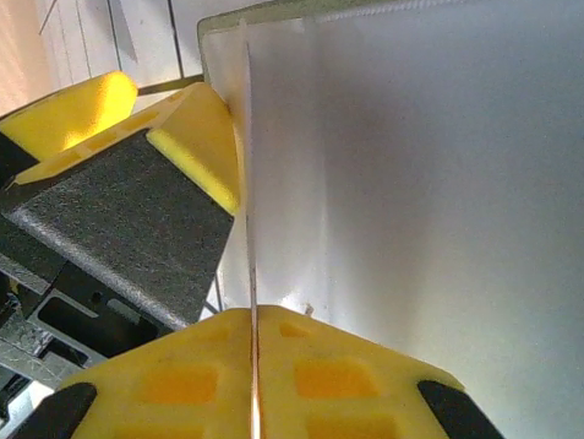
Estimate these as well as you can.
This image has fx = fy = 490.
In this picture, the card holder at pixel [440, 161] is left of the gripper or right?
right
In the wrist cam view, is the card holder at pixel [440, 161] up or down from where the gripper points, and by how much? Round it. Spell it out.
three centimetres up
